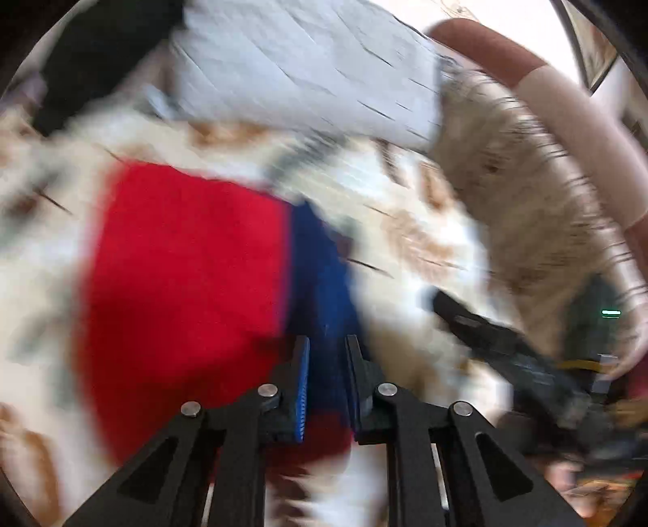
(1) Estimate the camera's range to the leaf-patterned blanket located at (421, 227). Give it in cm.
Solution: approx. 38.1 cm
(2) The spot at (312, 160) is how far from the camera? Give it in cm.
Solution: approx. 34.1 cm
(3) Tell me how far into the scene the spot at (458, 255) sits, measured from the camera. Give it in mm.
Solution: approx. 395 mm
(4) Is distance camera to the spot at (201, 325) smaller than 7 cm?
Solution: no
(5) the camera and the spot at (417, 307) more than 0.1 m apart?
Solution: yes
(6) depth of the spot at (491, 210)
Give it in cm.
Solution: approx. 44.8 cm
